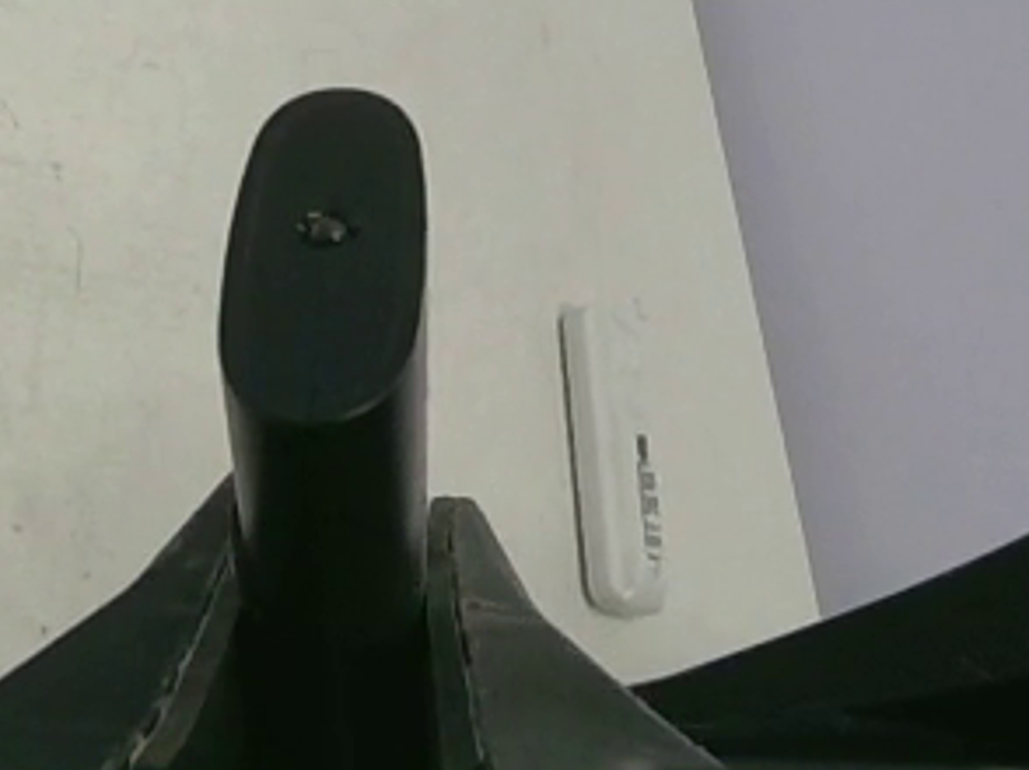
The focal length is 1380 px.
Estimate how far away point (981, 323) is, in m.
0.798
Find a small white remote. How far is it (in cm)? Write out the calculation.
Pixel: (610, 456)
Opposite edges: (598, 306), (630, 616)
Size in pixels = √((630 − 598)² + (616 − 306)²) = 312 px
True size ≈ 13.5 cm
Distance from the camera = focal length × true size / size in pixels = 1380 × 13.5 / 312 = 59.7 cm
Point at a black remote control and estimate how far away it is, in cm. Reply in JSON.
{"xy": [327, 292], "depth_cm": 9.2}
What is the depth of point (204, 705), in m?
0.087
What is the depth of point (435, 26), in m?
0.577
